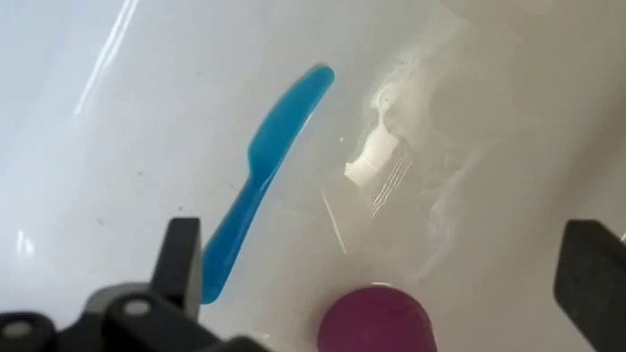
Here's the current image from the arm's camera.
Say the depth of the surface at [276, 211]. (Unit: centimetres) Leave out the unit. 41.5
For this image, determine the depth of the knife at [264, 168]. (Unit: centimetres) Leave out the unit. 40.6
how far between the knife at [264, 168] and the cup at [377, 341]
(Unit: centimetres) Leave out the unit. 12.1
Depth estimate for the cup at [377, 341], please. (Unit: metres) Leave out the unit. 0.389
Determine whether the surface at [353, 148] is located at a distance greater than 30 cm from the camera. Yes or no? yes
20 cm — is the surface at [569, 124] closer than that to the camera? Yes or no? no
